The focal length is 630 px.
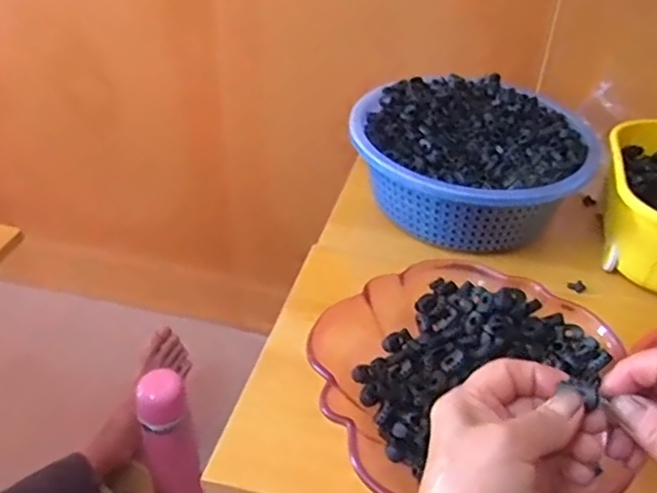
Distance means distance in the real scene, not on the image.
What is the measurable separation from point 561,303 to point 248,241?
0.63 m

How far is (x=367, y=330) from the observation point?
548 mm

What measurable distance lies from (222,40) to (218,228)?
0.32m

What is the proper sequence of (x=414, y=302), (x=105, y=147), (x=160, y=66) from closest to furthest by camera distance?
(x=414, y=302) < (x=160, y=66) < (x=105, y=147)

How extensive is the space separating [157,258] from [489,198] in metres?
0.73

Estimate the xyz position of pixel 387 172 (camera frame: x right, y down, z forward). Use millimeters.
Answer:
(61, -76, 642)

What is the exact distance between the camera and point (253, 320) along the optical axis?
3.816 ft

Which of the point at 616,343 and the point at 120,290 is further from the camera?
the point at 120,290

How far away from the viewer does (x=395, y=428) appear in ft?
1.58

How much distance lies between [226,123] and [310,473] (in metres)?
0.63

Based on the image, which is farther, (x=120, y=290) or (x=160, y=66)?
(x=120, y=290)

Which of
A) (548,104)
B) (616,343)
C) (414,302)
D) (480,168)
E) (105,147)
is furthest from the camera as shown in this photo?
(105,147)

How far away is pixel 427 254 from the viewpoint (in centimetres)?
69.2

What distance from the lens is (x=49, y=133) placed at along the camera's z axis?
1086mm

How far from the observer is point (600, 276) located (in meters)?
0.70

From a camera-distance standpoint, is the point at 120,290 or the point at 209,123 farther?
the point at 120,290

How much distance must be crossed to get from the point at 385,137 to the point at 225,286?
1.794 feet

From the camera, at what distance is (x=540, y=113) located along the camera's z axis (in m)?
0.72

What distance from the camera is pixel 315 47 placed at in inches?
34.49

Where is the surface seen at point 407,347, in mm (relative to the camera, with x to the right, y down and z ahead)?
(70, 88, 552)

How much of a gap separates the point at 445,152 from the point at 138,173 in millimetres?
587

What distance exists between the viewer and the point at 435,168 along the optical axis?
668 millimetres

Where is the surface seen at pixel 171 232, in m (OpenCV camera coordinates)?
(-0.271, -0.024, 1.119)
